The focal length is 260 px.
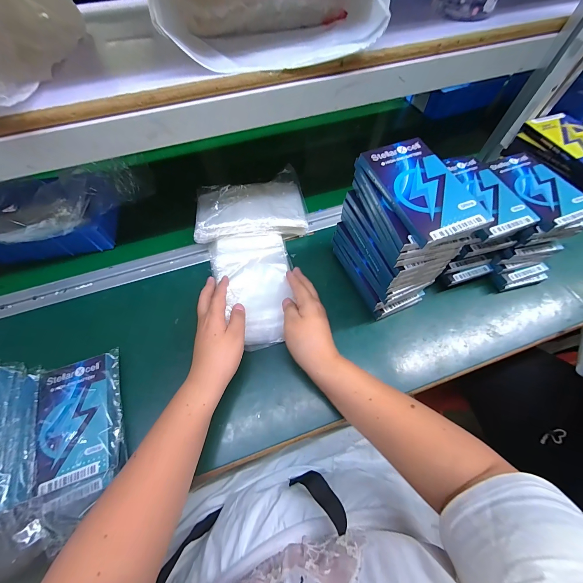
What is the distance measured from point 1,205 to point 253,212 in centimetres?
33.2

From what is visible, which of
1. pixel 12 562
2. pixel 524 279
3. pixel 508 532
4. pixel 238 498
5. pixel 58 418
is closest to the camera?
pixel 508 532

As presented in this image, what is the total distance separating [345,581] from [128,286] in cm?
43.4

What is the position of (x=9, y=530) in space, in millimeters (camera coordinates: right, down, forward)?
(-272, 231, 254)

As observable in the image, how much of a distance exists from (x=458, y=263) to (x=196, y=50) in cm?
42.9

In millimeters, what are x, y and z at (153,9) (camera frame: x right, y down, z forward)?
(-120, -246, 229)

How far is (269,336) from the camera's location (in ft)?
1.201

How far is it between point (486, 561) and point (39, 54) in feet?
1.923

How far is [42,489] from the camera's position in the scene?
0.278 meters

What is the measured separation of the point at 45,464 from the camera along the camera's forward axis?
289 millimetres

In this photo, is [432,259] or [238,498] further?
[238,498]

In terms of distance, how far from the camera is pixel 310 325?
0.311m

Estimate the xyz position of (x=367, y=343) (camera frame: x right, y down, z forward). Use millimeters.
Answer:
(108, 74, 377)

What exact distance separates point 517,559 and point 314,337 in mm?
213

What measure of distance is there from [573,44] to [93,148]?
2.009 ft

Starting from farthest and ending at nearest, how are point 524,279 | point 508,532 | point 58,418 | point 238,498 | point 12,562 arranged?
point 524,279 → point 238,498 → point 58,418 → point 12,562 → point 508,532

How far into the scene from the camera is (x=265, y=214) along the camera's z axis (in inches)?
16.98

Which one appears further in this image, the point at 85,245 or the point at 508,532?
the point at 85,245

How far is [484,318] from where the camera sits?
0.398 meters

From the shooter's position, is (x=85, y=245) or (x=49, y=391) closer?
(x=49, y=391)

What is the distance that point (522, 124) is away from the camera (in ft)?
1.391

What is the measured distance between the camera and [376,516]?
12.21 inches

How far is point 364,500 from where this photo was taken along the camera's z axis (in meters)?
0.328
